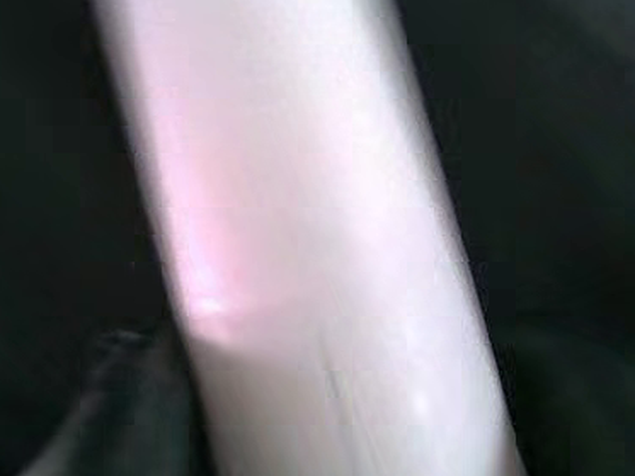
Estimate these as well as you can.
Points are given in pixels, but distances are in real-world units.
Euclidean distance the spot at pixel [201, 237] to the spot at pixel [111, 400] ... 2.1 cm.
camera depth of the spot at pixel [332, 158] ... 7.5 cm.
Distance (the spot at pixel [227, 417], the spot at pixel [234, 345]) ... 0.8 cm.
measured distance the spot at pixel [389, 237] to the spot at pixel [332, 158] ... 1.0 cm.
